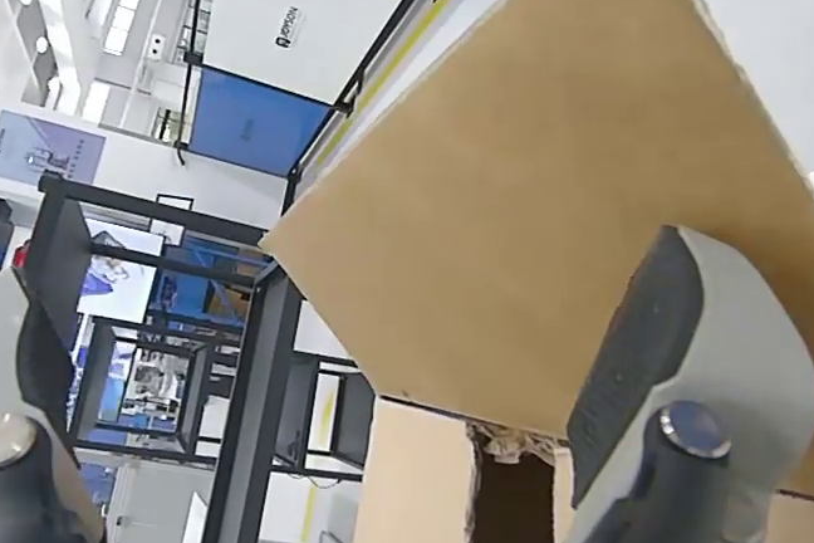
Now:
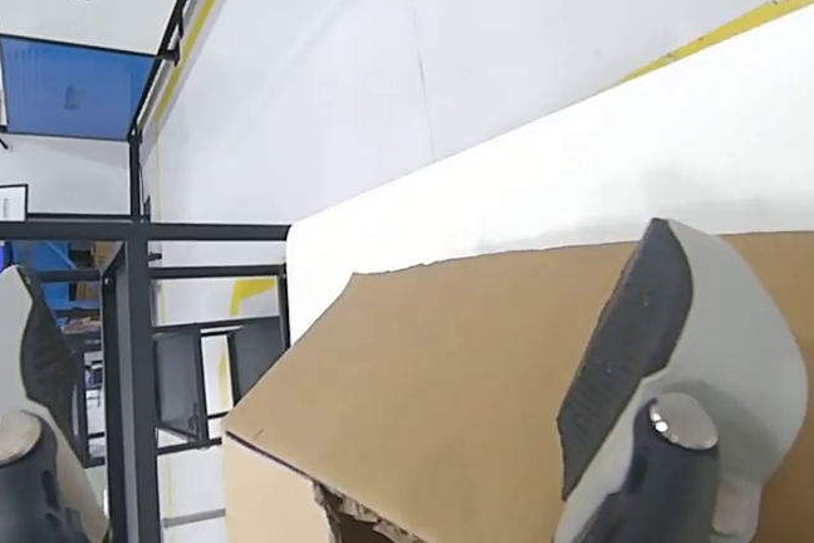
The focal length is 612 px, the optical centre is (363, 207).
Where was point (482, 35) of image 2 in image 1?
hidden
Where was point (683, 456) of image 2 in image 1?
on the gripper
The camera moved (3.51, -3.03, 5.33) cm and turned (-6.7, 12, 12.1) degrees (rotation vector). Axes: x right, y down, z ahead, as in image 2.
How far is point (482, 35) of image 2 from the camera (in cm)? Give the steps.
In image 1: hidden, so can't triangulate
Depth by eye ≈ 130.0 cm
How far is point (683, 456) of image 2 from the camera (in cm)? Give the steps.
In image 1: it moves with the camera, so can't triangulate
Depth by eye ≈ 6.9 cm
